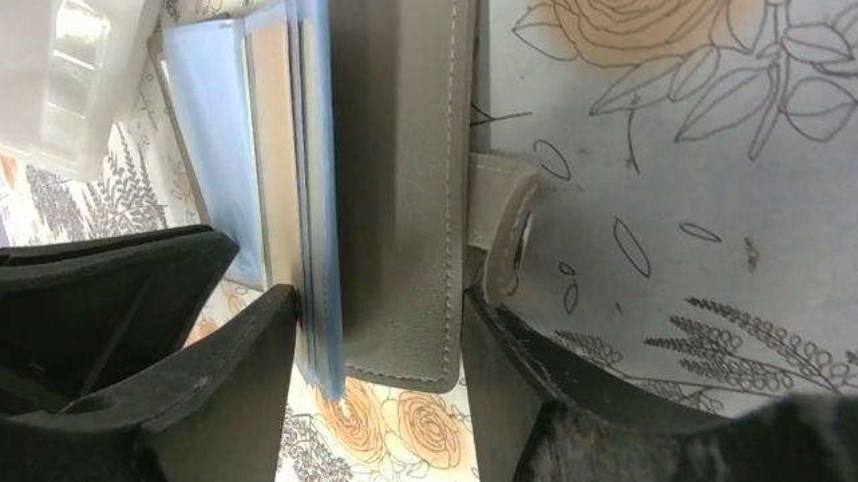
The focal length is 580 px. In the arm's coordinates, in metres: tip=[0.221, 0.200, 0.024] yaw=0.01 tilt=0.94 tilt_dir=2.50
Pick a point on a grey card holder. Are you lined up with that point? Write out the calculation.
Grey card holder: pixel (435, 198)
Where the gripper would land if it went straight down: (377, 300)
Gap right in the image ≈ 0.009 m
Gap up in the image ≈ 0.027 m
Image right, in the arm's axes = (cos(yaw), sin(yaw)) = (cos(0.01), sin(0.01)) = (1.000, 0.010)
Image up, in the arm's axes = (-sin(yaw), cos(yaw)) = (-0.010, 1.000)
Move = gap right · image right + gap up · image up = 0.009 · (1.000, 0.010) + 0.027 · (-0.010, 1.000) = (0.009, 0.027) m
Goal = tip + move = (0.221, 0.200) + (0.009, 0.027) = (0.230, 0.227) m
Length of the move = √(0.009² + 0.027²) = 0.028 m
Lined up (within 0.02 m)? 0.028 ≥ 0.02, so no
